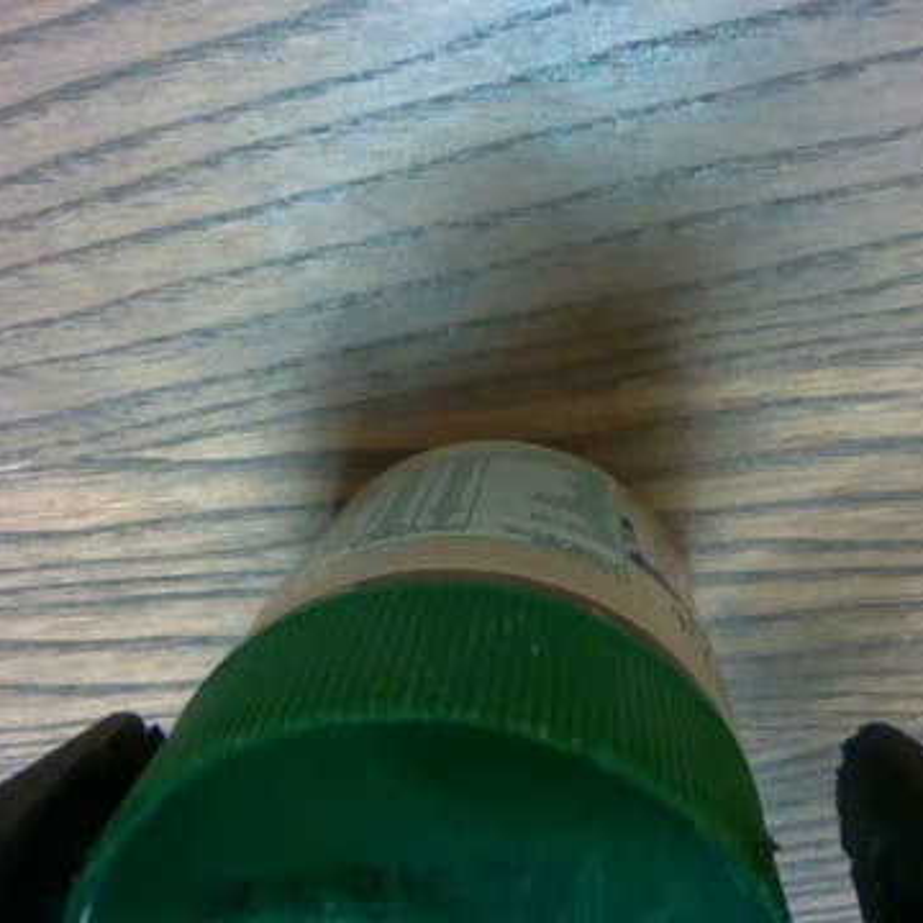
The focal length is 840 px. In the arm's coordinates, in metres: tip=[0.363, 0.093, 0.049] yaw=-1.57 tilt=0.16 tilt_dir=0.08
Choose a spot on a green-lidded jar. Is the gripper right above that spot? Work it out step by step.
Green-lidded jar: at (447, 757)
Spot straight below the gripper: (528, 567)
Offset right in the picture ≈ -0.005 m
Offset up in the picture ≈ 0.021 m, after correcting for the viewing angle (in raw pixels, the point is below the landing spot)
Picture right, in the arm's axes = (cos(yaw), sin(yaw)) = (cos(-1.57), sin(-1.57)) = (0.001, -1.000)
Picture up, in the arm's axes = (-sin(yaw), cos(yaw)) = (1.000, 0.001)
Move = offset right · picture right + offset up · picture up = -0.005 · (0.001, -1.000) + 0.021 · (1.000, 0.001) = (0.021, 0.005) m
Goal = tip + move = (0.363, 0.093) + (0.021, 0.005) = (0.384, 0.098) m
Length of the move = √(0.021² + 0.005²) = 0.022 m
Lined up (within 0.02 m)? 0.022 ≥ 0.02, so no
